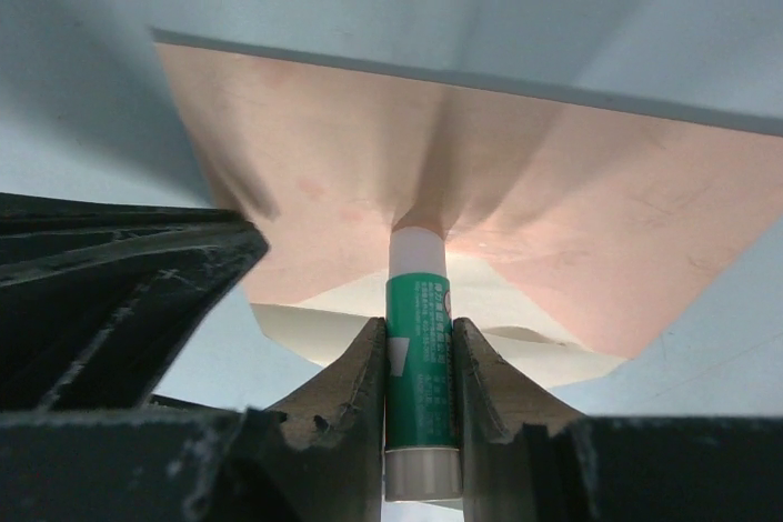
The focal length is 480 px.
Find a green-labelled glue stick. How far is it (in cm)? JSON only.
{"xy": [423, 461], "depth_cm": 11.6}
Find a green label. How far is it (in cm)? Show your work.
Pixel: (420, 394)
Edges: (422, 273), (422, 445)
Size in pixels = 445 - 273 = 172 px
True size: about 4.7 cm
Depth = focal length * true size / size in pixels = 480 * 4.7 / 172 = 13.1 cm
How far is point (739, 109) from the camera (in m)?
0.10
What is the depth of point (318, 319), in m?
0.21
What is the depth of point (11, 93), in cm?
12.7
